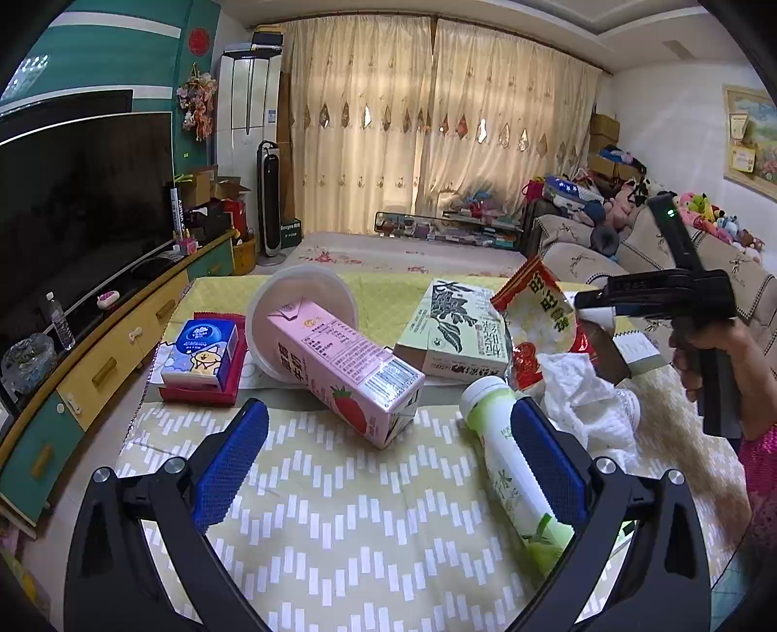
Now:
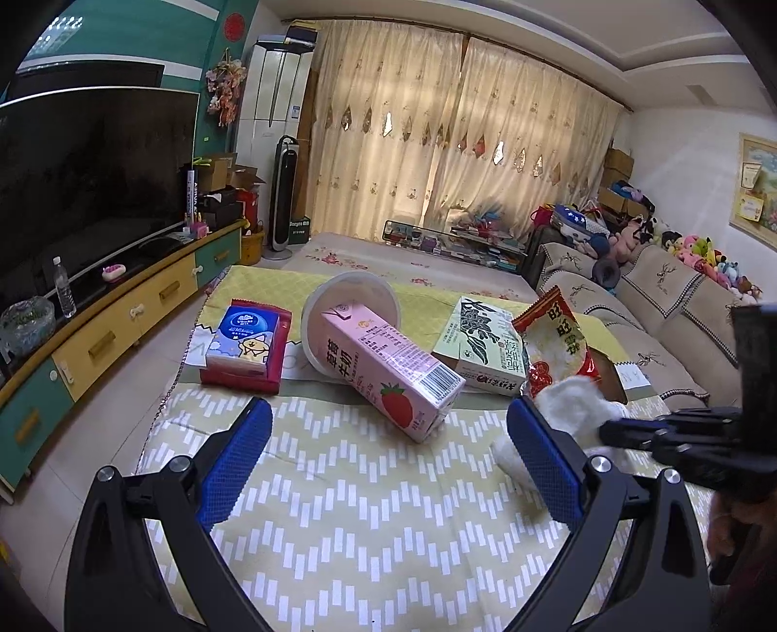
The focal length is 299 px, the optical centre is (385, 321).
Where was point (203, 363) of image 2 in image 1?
[161, 381]
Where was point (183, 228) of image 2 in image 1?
[173, 246]
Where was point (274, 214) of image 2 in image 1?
[263, 220]
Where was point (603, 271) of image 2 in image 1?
[602, 238]
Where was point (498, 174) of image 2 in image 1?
[484, 152]
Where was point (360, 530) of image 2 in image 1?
[312, 549]
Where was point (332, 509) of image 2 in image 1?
[283, 526]
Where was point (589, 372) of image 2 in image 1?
[582, 349]
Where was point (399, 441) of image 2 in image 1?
[359, 448]
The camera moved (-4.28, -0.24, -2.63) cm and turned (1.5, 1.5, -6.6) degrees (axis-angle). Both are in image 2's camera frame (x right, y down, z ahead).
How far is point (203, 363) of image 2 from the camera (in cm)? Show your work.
In image 1: (161, 381)
Lens distortion: too large to triangulate
Estimated depth ≈ 22.6 cm
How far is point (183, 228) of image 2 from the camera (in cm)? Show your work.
In image 1: (173, 246)
Lens distortion: too large to triangulate
Estimated depth ≈ 142.6 cm
